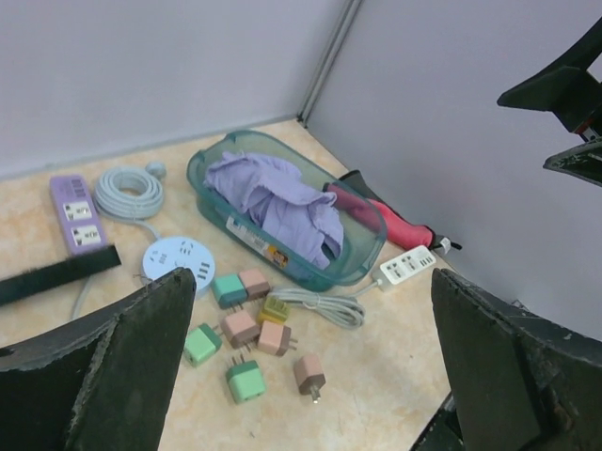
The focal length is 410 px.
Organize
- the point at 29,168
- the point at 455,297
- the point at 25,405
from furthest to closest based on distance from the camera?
1. the point at 29,168
2. the point at 455,297
3. the point at 25,405

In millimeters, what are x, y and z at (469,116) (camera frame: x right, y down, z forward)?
(363, -236, 861)

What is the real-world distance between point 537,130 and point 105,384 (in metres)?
0.890

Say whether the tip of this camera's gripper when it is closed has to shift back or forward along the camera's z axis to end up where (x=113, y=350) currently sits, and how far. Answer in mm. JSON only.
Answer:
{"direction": "back", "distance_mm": 59}

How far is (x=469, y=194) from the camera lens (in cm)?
91.8

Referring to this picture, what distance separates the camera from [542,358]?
7.6 cm

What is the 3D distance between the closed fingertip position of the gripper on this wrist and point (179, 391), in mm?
459

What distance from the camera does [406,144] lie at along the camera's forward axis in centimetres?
98.1

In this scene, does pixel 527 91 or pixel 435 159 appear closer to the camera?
pixel 527 91

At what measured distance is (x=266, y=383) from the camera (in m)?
0.581

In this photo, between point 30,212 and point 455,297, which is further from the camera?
point 30,212

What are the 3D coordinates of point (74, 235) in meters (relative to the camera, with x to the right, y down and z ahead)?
(-0.327, 0.014, 0.591)

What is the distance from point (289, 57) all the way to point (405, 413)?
0.783 meters

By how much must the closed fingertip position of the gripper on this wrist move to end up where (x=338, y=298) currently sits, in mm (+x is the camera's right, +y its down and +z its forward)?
(59, 103, 534)

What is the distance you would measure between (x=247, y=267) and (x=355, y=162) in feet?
1.715

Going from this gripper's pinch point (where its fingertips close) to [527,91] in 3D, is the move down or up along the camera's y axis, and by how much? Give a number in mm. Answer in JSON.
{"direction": "up", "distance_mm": 156}

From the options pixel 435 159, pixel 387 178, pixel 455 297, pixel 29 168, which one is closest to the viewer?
pixel 455 297

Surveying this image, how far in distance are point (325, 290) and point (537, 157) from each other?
1.657 ft

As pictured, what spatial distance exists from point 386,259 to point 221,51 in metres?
0.536

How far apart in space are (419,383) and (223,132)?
2.194 feet

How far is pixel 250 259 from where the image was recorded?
71.8cm

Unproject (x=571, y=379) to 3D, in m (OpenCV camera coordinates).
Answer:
(0.046, 0.026, 0.067)

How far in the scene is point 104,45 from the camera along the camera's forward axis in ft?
2.086

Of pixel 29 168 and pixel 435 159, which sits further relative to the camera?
pixel 435 159

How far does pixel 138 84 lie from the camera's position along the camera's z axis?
28.66 inches

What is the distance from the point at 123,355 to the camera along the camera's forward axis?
0.095 metres

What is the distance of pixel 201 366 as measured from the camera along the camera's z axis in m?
0.562
